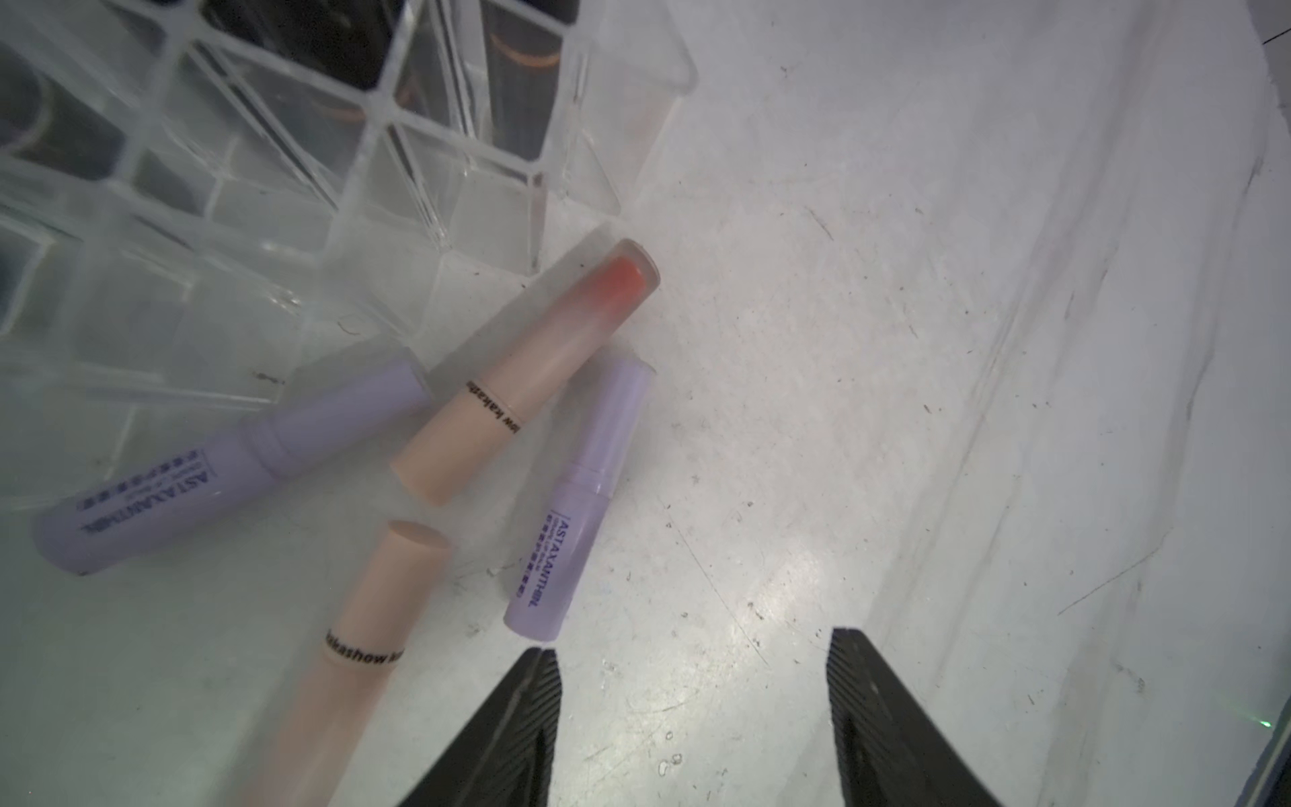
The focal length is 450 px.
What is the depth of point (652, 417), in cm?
15.1
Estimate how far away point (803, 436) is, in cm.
17.0
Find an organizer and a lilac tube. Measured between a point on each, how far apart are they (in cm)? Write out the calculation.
Organizer: pixel (226, 180), depth: about 11.3 cm
Lilac tube: pixel (585, 489), depth: about 13.0 cm
Offset in the image plane: about 11.5 cm
Depth offset = 13.0 - 11.3 = 1.7 cm
Distance = sqrt(offset in the image plane^2 + depth offset^2) = sqrt(11.5^2 + 1.7^2) = 11.6 cm
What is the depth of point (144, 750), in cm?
10.7
